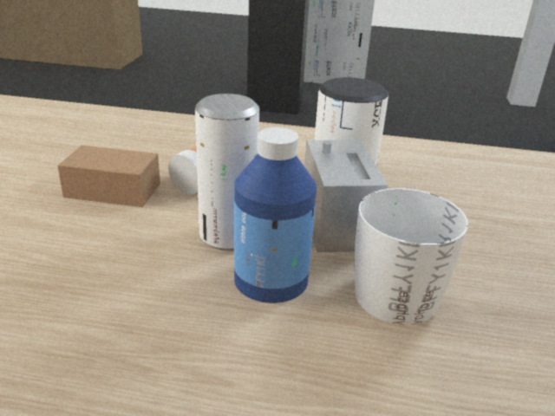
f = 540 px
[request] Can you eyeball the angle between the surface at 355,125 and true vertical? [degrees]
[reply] 0
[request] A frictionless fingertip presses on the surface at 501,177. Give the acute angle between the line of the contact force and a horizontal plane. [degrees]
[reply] 90
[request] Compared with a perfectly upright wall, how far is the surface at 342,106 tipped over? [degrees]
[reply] 0
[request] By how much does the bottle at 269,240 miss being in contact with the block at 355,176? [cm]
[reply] 2.7
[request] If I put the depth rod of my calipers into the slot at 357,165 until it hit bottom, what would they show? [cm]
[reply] 0.4
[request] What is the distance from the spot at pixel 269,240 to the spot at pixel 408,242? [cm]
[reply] 10.2
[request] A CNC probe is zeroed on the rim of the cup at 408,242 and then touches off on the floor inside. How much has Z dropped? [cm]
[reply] 7.9
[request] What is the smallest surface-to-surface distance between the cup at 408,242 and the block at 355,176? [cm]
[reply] 2.5
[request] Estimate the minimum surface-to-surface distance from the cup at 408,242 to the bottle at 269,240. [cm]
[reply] 3.4
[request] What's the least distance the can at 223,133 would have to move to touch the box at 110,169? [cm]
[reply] 7.6
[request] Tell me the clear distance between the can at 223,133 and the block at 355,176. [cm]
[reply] 5.5
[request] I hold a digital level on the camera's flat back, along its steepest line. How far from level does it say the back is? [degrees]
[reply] 59
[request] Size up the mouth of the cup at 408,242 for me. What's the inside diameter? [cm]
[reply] 7.9
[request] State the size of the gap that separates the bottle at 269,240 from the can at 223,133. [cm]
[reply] 1.7
